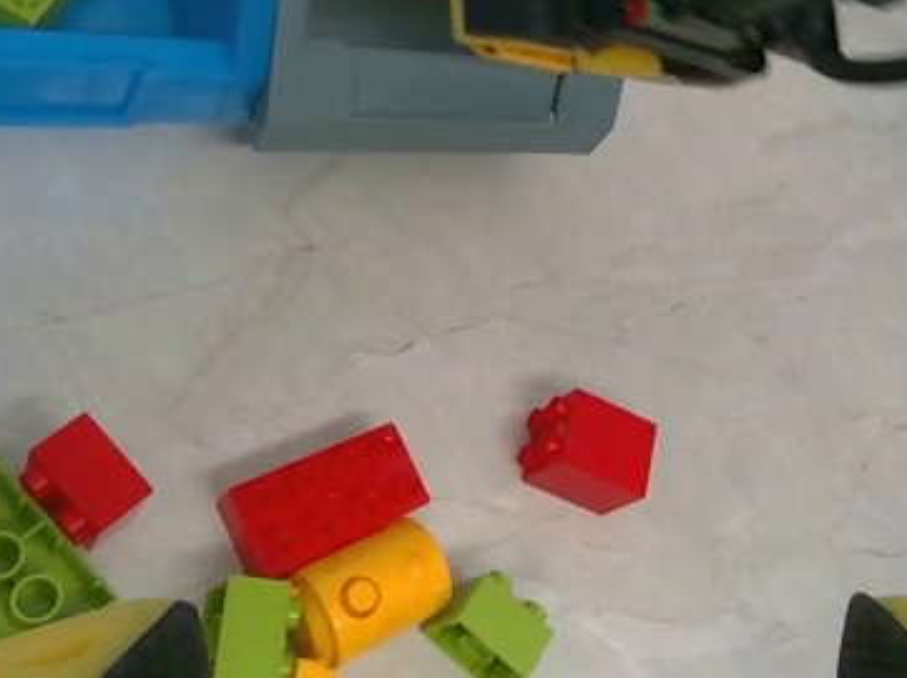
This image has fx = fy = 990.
> Supposing the image were spun a quarter turn four times, would the long red brick located at (322, 498) lie to the left or right of the green brick located at (486, 629)?
left
> If y increases upward from the bottom of the image, is the y of the green brick located at (486, 629) minus the y of the long red brick located at (322, 498) positive or negative?
negative
> Cutting away the image from the top down, is the green brick located at (486, 629) gone before the long red brick located at (322, 498)?
no
